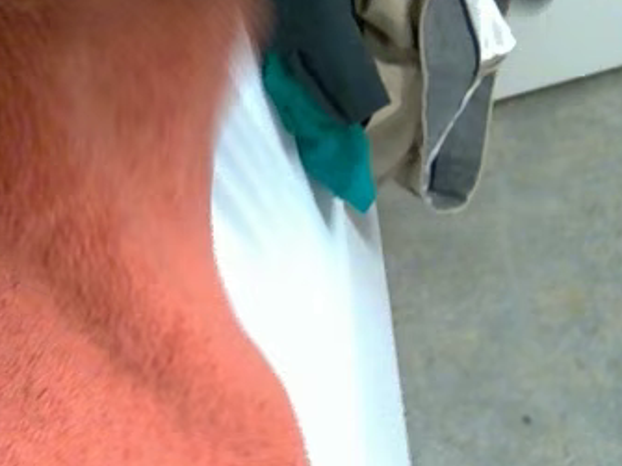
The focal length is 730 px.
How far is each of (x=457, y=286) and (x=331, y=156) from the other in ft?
1.03

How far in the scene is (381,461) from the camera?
0.53 metres

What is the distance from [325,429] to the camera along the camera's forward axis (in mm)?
408

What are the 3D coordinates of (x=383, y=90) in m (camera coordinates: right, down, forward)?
(0.041, -0.083, 0.426)

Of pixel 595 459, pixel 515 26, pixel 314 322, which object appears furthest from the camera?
pixel 515 26

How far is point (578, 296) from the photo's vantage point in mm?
691

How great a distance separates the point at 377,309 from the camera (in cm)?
65.8

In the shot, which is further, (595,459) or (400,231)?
(400,231)

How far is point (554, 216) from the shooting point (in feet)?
2.45

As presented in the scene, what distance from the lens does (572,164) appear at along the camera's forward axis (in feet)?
2.54

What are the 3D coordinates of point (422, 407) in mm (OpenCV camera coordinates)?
(96, 152, 678)

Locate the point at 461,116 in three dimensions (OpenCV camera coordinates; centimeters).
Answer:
(12.7, -10.1, 64.0)

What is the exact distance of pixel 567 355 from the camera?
2.177ft

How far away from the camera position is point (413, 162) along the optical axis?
607mm

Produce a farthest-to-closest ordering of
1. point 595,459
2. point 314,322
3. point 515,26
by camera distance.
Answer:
point 515,26 > point 595,459 > point 314,322

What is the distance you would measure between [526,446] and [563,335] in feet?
0.34

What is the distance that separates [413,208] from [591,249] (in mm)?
181

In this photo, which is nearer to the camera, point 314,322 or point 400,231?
point 314,322

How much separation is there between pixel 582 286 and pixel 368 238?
193 millimetres

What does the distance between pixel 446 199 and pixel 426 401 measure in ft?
0.59

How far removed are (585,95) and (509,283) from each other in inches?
9.71

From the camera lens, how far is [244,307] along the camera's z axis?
0.33 meters
